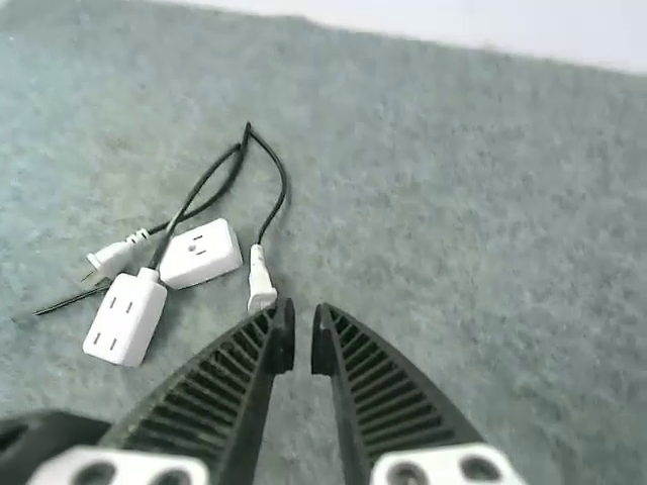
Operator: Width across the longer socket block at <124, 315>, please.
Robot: My estimate is 3.3 centimeters.
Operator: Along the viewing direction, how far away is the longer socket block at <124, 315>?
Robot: 26.2 centimeters from the camera.
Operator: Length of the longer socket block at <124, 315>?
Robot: around 5.8 centimeters
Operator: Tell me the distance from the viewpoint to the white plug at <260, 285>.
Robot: I'd say 26.9 centimeters.
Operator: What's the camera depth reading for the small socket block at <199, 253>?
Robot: About 28.6 centimeters.
